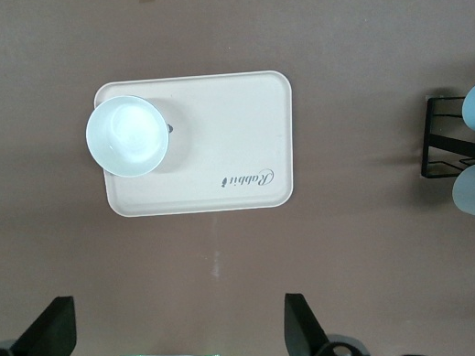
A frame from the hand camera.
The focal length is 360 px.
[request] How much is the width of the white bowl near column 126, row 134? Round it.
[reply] approx. 0.12 m
